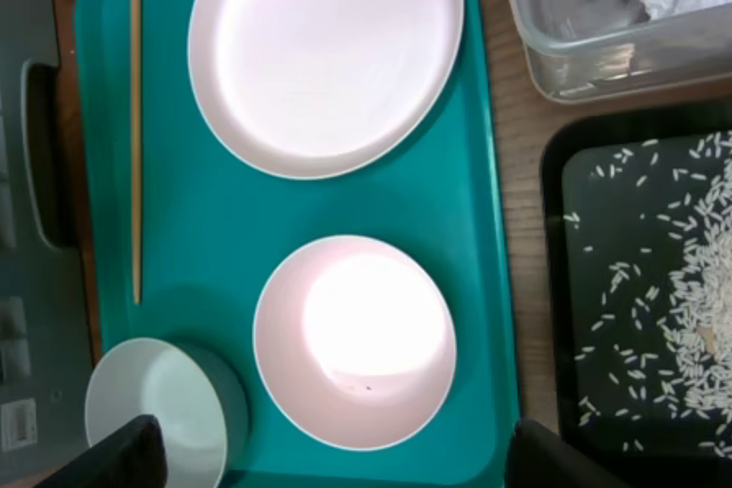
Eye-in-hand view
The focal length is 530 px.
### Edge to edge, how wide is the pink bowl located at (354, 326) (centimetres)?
12

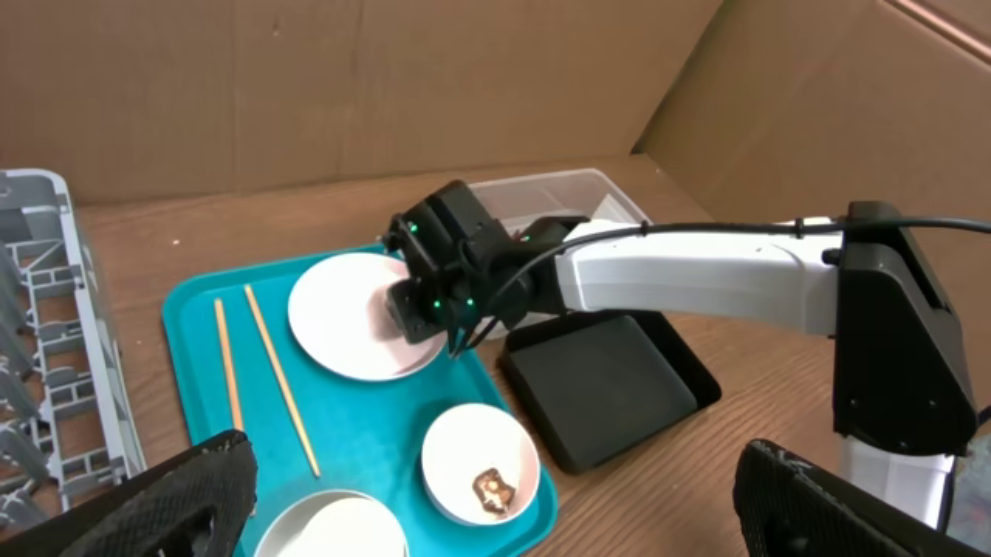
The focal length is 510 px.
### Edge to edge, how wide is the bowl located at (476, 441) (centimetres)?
12

